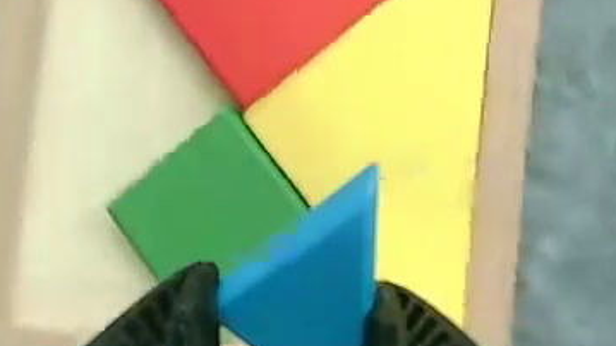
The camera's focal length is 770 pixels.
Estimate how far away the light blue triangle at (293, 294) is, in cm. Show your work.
Physical size: about 2.3 cm
Edge pixels: (218, 292), (372, 297)
Size in the image = sqrt((372 - 218)^2 + (297 - 292)^2) = 154 px
Depth = focal length * physical size / size in the image = 770 * 2.3 / 154 = 11.5 cm
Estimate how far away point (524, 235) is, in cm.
15.9
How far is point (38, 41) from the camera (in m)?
0.176
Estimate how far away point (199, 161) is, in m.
0.163
